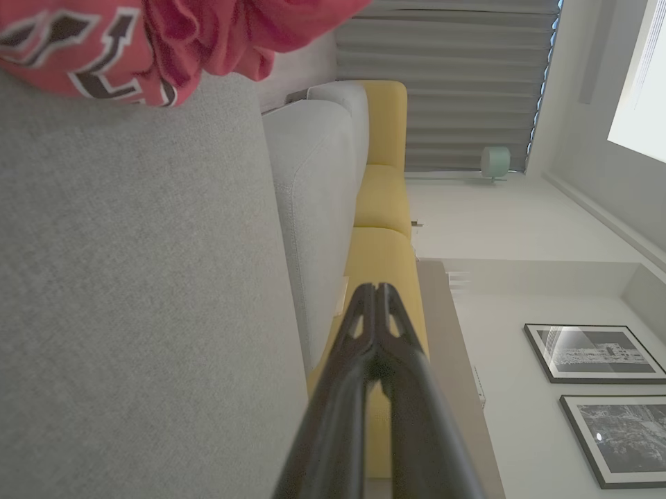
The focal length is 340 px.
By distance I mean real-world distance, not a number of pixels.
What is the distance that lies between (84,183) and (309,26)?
11.5 cm

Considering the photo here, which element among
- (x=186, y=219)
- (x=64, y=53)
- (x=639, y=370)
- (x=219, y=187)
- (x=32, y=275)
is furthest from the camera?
(x=639, y=370)

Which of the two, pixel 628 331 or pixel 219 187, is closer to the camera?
pixel 219 187

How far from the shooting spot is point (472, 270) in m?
2.10

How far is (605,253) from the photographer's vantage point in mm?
2066

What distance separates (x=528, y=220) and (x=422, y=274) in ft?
4.09

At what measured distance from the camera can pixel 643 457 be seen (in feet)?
3.73

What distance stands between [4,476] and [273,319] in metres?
0.27

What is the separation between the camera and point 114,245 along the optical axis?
170mm

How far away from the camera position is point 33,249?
134mm

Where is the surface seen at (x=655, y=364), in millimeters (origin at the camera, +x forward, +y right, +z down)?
(1523, 1689, 606)

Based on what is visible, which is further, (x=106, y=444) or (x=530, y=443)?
(x=530, y=443)

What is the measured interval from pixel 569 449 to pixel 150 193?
5.622ft

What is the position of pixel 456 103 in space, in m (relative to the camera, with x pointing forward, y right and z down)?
(3.419, 1.276, -1.512)

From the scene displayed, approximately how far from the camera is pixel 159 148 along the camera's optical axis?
0.20m

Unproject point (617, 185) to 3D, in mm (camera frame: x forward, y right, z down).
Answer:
(2476, 2303, -531)

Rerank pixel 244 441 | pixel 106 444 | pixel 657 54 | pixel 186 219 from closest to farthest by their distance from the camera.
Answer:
pixel 106 444 < pixel 186 219 < pixel 244 441 < pixel 657 54

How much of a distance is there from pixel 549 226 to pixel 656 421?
153.1 centimetres

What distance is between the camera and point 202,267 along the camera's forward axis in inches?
9.53

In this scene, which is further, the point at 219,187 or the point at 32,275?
the point at 219,187

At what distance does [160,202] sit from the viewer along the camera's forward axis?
20.1cm

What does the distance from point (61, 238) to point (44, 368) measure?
51 mm

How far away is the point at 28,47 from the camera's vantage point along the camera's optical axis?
0.09m
